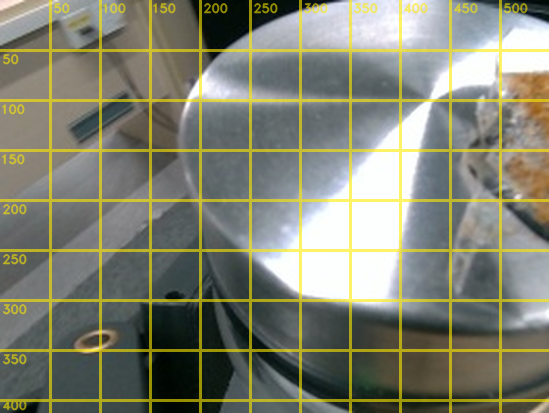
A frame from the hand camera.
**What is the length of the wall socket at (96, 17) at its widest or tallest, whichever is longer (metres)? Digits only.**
0.19

